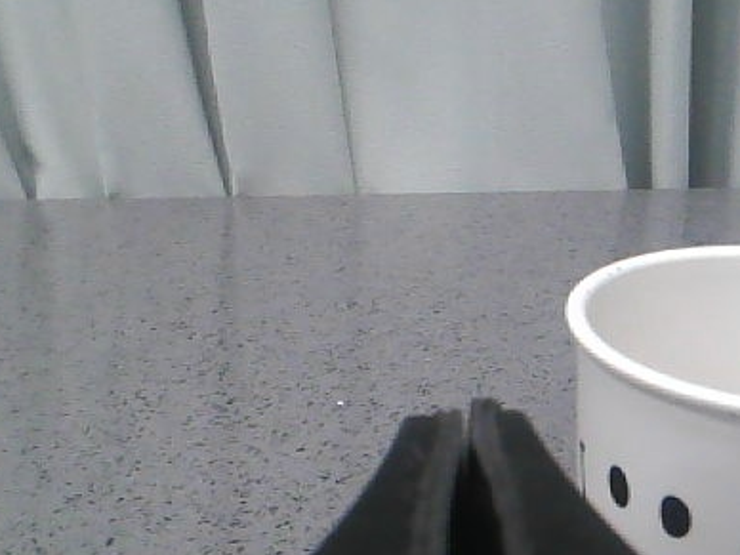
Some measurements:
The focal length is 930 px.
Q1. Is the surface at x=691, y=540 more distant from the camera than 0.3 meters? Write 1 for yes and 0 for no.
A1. 0

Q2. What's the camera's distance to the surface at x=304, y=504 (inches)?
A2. 11.7 inches

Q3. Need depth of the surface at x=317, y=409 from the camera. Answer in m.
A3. 0.357 meters

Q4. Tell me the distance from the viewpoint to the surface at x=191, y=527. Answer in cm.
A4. 29.1 centimeters

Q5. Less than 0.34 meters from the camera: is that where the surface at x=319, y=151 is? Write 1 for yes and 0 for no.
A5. 0

